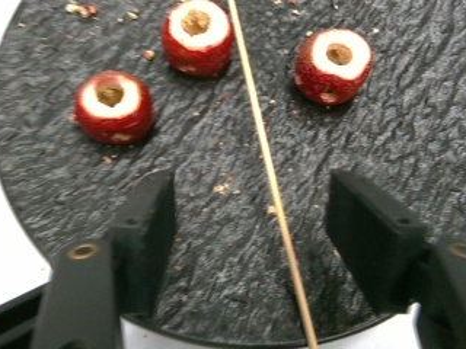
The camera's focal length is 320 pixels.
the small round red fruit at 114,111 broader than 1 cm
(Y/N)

Y

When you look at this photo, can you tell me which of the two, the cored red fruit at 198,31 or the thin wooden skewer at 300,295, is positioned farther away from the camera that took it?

the cored red fruit

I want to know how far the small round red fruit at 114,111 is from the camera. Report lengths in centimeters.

11.6 cm

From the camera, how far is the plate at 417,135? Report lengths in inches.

5.2 in

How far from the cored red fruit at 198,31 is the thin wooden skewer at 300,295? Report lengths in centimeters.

10.9 cm

